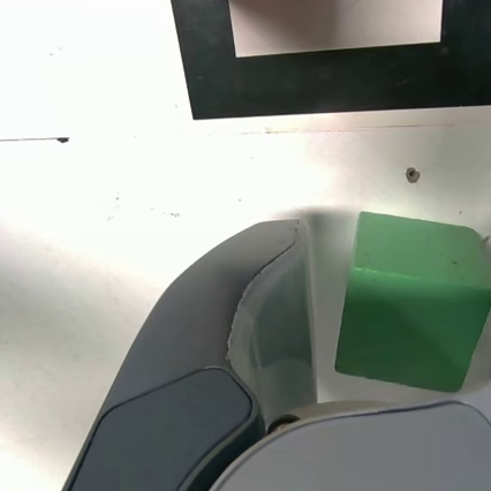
Question: For a two-finger grasp, how wide is the matte green cube? Don't use digits.
Answer: Four centimetres

Question: How long would the matte green cube be if I held it up to a ruler? Don't use digits.
Answer: Five centimetres

Question: how far between the matte green cube at (421, 293) and the black strip at (454, 72)
Don't use digits.
Answer: Seven centimetres

